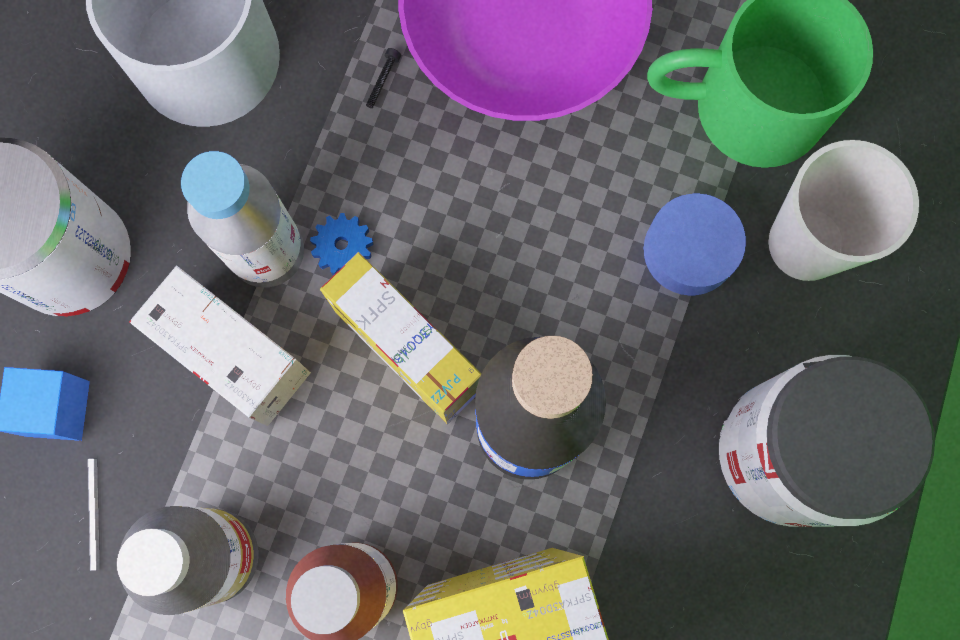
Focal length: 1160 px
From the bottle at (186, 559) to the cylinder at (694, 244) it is thirteen inches.
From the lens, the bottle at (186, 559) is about twenty-one inches away.
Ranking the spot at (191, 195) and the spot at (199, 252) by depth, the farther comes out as the spot at (199, 252).
